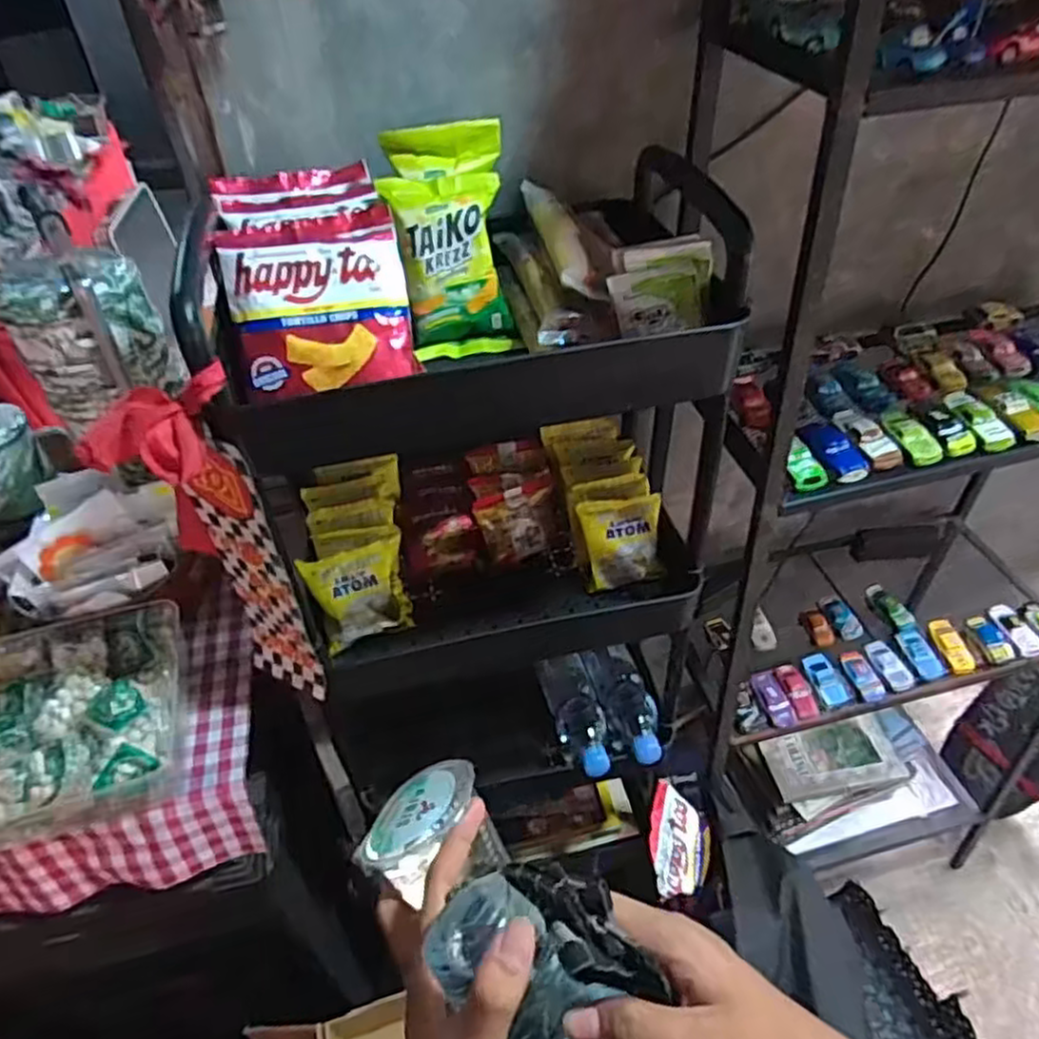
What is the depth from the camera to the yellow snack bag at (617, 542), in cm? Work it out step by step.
Edges: (615, 499), (615, 589)
Physical size across the view ≈ 9.9 cm
Apparent size = 589 - 499 = 90 px
Focal length ≈ 720 px
Distance = focal length · physical size / apparent size = 720 · 9.9 / 90 = 79.2 cm
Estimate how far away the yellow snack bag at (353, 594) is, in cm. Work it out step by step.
Edges: (296, 570), (400, 541)
Physical size across the view ≈ 11.6 cm
Apparent size = √((400 - 296)² + (570 - 541)²) = 108 px
Distance = focal length · physical size / apparent size = 720 · 11.6 / 108 = 77.3 cm
